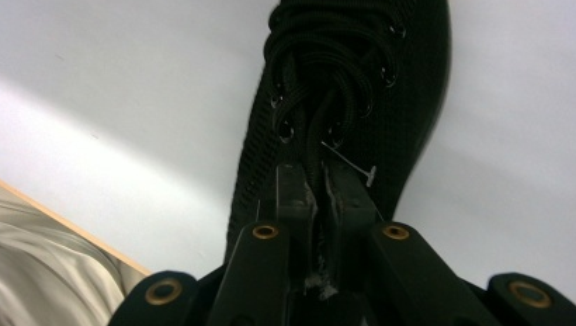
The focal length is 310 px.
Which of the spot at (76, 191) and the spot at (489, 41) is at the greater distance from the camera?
the spot at (76, 191)
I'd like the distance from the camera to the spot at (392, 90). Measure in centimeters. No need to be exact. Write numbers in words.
fifteen centimetres
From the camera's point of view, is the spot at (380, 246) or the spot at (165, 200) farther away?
the spot at (165, 200)
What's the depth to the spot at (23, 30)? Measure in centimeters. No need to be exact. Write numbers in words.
twenty-four centimetres
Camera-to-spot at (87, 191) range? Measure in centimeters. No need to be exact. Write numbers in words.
twenty-three centimetres
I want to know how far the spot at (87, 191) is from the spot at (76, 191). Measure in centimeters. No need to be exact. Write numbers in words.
one centimetre
